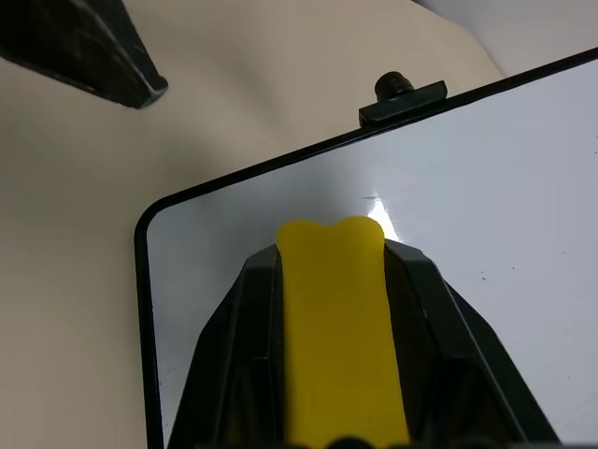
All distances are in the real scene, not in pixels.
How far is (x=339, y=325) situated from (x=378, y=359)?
0.036 ft

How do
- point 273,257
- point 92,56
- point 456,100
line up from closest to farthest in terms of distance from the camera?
point 92,56 → point 273,257 → point 456,100

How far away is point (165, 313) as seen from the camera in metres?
0.12

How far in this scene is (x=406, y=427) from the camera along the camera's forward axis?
7.2 centimetres

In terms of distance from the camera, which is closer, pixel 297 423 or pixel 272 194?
pixel 297 423

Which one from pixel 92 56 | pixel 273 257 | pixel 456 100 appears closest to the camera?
pixel 92 56

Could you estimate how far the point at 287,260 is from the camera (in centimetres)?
9.5

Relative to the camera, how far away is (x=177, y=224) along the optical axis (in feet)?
0.44

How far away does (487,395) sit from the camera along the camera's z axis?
58mm

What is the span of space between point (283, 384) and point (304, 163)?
8.2 cm

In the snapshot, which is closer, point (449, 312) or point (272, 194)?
point (449, 312)

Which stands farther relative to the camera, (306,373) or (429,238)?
(429,238)

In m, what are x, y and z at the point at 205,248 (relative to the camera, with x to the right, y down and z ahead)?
(-0.031, 0.008, 0.129)

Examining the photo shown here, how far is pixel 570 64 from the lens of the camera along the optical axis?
0.428 feet

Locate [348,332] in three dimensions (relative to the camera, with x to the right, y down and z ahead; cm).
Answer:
(1.2, 2.4, 8.3)

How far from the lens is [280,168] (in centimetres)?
13.5

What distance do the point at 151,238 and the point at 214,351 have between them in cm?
8.0

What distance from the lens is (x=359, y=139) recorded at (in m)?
0.14

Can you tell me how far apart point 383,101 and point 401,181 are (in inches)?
1.29

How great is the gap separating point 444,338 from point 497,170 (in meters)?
0.08

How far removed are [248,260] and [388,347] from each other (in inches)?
1.54

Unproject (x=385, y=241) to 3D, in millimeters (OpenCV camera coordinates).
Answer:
(25, 5, 100)

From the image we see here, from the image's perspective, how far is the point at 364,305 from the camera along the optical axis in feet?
0.29
